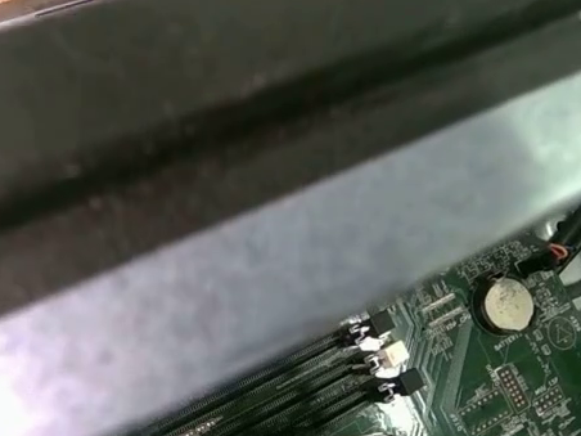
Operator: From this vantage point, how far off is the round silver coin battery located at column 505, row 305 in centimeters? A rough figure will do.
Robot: 19 cm.
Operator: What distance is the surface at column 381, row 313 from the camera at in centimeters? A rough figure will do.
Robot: The surface at column 381, row 313 sits about 16 cm away.
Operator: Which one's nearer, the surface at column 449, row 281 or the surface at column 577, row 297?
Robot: The surface at column 449, row 281 is nearer.
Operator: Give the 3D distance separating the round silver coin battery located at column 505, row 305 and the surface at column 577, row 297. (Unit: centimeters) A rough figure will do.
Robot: approx 6 cm
